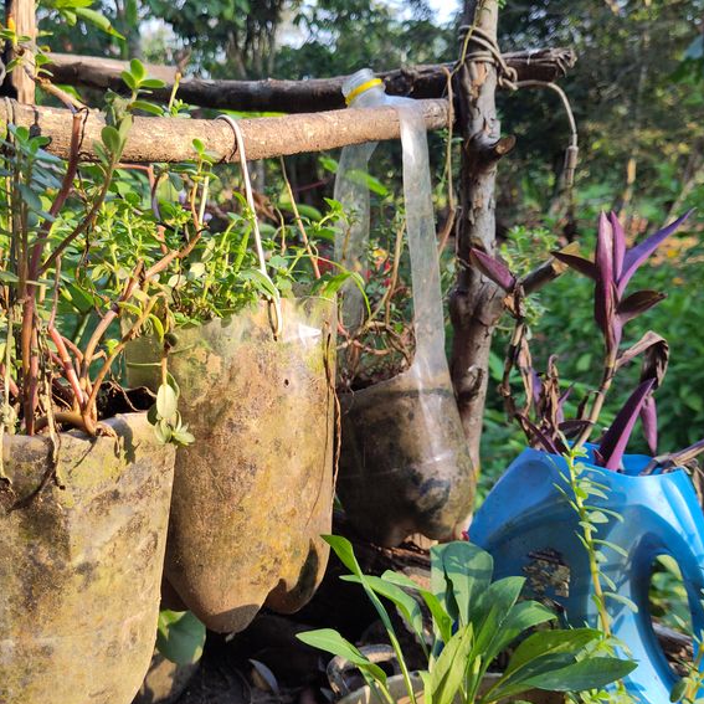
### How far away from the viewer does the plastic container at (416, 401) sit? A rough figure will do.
Estimated at 0.67 metres.

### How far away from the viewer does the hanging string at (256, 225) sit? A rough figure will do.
Estimated at 0.52 metres.

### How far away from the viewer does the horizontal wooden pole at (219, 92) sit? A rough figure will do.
Estimated at 0.84 metres.

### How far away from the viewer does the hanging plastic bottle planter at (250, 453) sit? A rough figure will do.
Estimated at 0.52 metres.

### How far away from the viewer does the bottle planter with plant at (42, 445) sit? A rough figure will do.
Estimated at 0.44 metres.

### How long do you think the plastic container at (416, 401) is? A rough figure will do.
Somewhere around 0.30 metres.

